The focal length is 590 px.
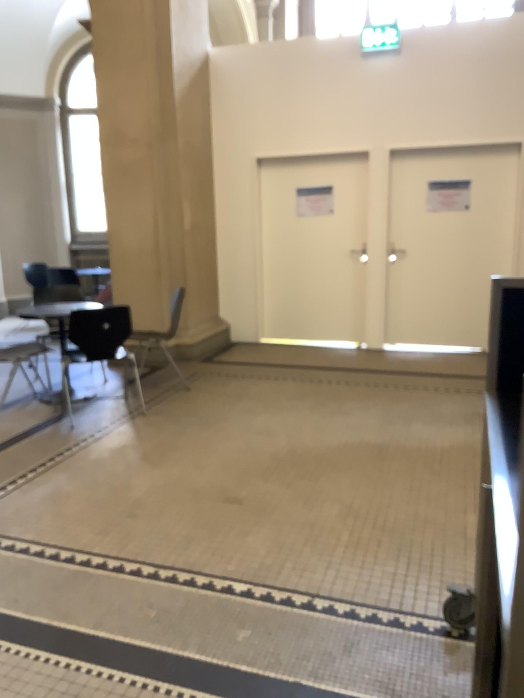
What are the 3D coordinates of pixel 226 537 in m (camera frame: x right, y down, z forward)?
(-0.16, 0.84, 2.60)

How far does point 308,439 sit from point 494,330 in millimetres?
2122

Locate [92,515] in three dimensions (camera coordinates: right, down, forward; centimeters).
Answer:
(-81, 80, 282)

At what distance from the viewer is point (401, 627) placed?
6.61 feet

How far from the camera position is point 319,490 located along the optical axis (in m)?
3.03

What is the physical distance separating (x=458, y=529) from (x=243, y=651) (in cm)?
118

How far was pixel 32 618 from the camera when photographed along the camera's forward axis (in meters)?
2.12

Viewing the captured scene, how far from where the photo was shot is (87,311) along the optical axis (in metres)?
4.25

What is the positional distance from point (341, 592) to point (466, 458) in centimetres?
148

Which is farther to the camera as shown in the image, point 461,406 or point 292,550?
point 461,406

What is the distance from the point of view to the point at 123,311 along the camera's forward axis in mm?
4223

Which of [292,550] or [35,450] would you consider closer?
[292,550]

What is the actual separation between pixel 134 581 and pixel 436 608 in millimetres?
1144

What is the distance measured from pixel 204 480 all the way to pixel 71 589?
103 centimetres

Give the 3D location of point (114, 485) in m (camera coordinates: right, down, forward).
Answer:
(-0.79, 0.74, 3.14)

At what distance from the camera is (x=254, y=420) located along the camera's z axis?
13.6ft

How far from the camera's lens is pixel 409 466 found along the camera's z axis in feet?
10.8

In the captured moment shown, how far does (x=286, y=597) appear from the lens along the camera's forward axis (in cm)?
219

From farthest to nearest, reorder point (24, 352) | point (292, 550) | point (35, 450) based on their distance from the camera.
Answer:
point (24, 352) → point (35, 450) → point (292, 550)

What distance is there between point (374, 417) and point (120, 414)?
5.98ft

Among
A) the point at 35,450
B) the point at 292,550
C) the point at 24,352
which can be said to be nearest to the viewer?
the point at 292,550

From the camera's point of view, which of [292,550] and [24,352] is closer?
[292,550]

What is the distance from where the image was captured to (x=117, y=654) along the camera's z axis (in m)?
1.93
